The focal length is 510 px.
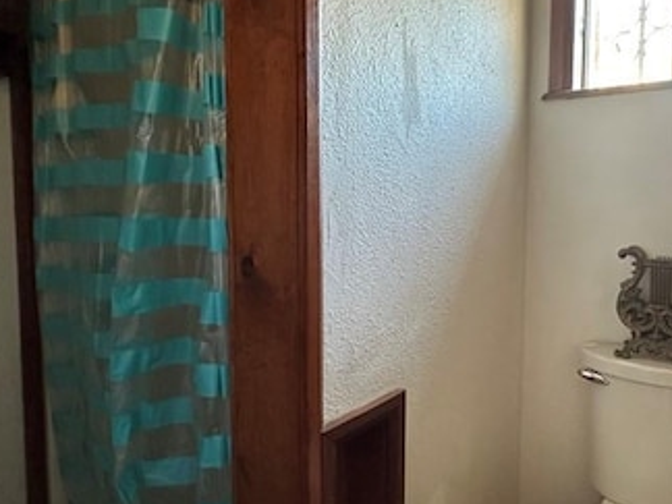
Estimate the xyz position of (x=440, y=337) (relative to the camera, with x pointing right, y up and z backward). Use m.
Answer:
(0.26, -0.20, -1.20)

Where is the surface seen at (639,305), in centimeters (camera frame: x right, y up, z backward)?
(84, -15, -128)

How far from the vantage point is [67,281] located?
1510 millimetres

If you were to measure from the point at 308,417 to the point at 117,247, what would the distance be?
658 mm

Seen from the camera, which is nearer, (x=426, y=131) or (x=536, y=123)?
(x=426, y=131)

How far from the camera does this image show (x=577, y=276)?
4.78ft

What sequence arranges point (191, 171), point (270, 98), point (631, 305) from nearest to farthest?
point (270, 98) → point (191, 171) → point (631, 305)

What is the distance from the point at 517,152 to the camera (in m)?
1.48

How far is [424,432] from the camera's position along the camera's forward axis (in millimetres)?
1169

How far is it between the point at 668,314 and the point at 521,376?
52 cm

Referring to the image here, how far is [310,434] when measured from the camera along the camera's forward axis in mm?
851

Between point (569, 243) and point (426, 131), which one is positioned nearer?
point (426, 131)

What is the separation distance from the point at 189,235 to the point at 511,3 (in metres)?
1.09

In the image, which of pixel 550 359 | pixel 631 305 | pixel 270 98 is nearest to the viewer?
pixel 270 98

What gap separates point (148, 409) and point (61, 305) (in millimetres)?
496

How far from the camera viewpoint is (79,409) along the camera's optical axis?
59.9 inches

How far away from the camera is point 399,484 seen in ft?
3.56

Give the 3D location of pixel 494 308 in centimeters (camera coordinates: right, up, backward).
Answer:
(47, -16, -142)

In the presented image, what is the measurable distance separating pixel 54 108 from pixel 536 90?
1329mm

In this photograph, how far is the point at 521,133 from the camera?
4.90 feet

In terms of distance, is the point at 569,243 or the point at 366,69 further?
the point at 569,243

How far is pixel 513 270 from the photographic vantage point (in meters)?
1.50

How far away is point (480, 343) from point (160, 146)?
0.91 m
